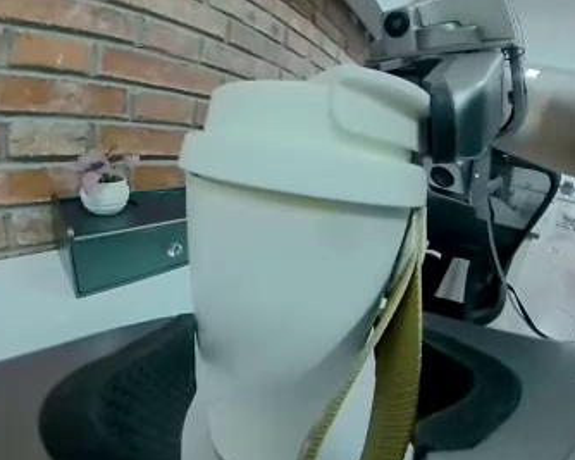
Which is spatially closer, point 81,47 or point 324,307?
point 324,307

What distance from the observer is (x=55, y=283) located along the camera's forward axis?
0.242 m

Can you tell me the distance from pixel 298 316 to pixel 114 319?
0.243 meters

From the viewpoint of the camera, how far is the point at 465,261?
0.775m

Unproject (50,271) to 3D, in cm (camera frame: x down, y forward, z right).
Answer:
(6.2, 25.7, -29.0)

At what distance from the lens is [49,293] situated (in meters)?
0.225

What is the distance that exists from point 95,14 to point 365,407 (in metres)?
0.538

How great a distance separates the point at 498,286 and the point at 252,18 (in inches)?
44.76

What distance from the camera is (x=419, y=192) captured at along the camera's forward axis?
0.062 meters

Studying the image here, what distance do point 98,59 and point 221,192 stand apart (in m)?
0.387

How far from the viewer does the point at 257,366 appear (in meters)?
0.079

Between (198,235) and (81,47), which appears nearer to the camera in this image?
(198,235)

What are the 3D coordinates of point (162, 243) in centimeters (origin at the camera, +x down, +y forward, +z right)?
(2.0, 30.0, -15.1)

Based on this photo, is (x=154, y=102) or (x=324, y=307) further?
(x=154, y=102)

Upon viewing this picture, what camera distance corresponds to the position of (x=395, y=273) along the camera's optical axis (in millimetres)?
73

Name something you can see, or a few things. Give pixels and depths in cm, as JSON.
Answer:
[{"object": "bottle", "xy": [290, 319], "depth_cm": 6.9}]

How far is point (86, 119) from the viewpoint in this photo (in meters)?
0.283

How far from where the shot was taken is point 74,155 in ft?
0.942
